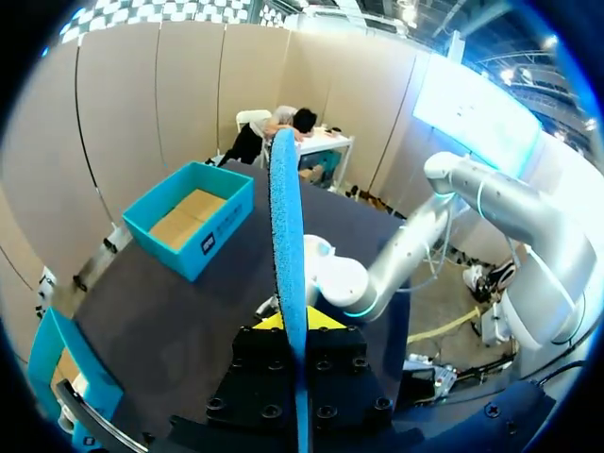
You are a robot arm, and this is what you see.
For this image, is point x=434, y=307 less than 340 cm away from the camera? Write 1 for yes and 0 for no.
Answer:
1
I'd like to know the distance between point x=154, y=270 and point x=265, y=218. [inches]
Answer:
approx. 17.3 in
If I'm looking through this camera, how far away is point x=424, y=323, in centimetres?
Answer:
approx. 129.4 cm
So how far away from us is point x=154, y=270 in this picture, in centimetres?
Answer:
approx. 48.9 cm
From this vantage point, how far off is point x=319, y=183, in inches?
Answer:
approx. 72.8 in
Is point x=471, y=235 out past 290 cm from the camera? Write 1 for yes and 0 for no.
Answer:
0
